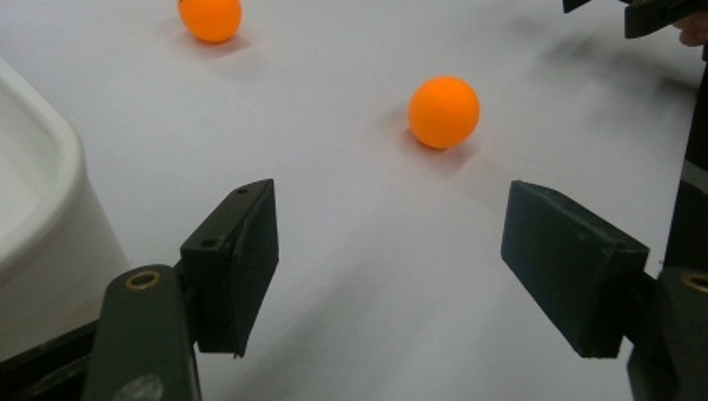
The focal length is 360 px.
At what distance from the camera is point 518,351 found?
0.491ft

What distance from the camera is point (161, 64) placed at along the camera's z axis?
22.8cm

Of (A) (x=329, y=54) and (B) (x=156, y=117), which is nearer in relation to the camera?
(B) (x=156, y=117)

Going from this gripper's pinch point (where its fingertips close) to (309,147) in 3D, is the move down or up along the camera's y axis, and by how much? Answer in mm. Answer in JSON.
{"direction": "up", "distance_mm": 31}

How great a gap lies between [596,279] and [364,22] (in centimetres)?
29.0

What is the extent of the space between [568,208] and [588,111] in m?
0.247

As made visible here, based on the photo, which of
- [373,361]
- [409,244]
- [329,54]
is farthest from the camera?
[329,54]

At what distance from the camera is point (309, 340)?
0.139m

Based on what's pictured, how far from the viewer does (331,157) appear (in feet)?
0.658

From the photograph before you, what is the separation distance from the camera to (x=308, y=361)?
0.439 ft

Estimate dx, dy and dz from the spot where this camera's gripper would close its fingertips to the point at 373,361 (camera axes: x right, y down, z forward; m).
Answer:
(-0.003, 0.059, 0.026)

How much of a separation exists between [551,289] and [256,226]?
0.230 ft

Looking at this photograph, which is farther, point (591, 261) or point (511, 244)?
point (511, 244)

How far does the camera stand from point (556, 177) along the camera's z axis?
22.3 centimetres

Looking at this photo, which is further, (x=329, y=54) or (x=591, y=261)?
(x=329, y=54)

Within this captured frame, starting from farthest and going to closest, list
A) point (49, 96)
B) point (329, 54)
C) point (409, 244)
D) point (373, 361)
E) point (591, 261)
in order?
point (329, 54)
point (49, 96)
point (409, 244)
point (373, 361)
point (591, 261)

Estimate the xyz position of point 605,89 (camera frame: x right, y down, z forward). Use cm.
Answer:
(21.2, -9.4, 30.3)

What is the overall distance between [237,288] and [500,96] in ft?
0.840

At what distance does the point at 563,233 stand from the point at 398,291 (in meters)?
0.088

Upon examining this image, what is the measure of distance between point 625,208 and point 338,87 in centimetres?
19.3

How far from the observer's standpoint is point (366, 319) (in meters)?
0.147

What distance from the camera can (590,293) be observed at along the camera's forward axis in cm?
7.2

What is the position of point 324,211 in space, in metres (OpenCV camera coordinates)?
(-0.014, 0.005, 0.177)

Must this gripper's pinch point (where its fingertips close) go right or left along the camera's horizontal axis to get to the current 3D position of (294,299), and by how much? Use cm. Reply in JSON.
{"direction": "left", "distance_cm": 3.4}

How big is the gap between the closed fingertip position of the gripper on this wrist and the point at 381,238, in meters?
0.064

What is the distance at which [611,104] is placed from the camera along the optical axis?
0.290 metres

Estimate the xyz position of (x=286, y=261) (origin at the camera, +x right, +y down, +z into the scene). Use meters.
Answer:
(-0.029, 0.026, 0.157)
